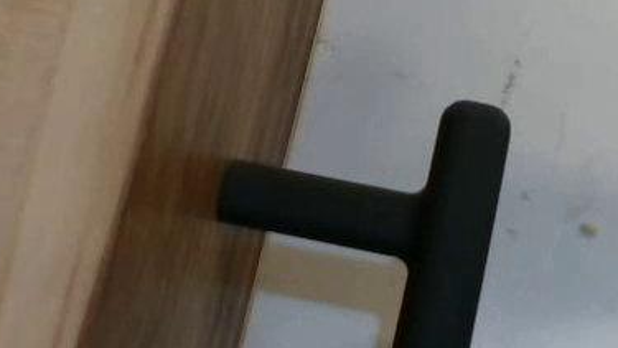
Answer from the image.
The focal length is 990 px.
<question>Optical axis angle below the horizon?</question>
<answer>approximately 70 deg</answer>
